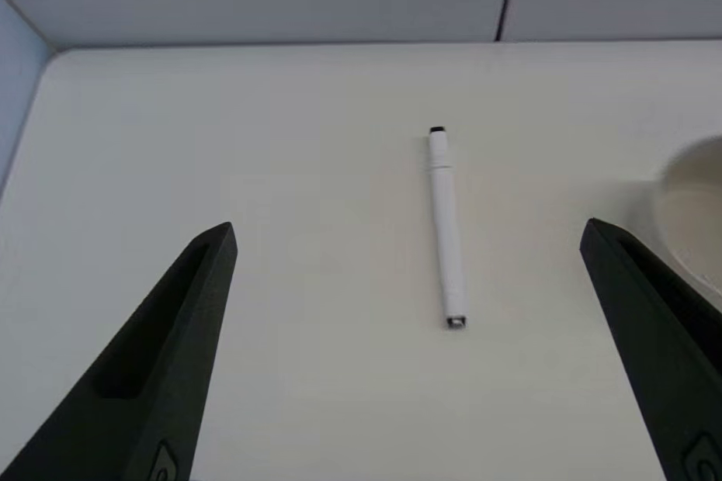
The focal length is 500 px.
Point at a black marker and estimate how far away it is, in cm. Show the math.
Pixel: (448, 231)
Edge pixels: (435, 126), (456, 328)
Size in pixels = sqrt((456 - 435)**2 + (328 - 126)**2) = 203 px
True size ~ 15.3 cm
Depth = focal length * true size / size in pixels = 500 * 15.3 / 203 = 37.7 cm
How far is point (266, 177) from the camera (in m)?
0.390
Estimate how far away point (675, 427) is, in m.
0.087
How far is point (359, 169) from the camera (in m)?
0.387
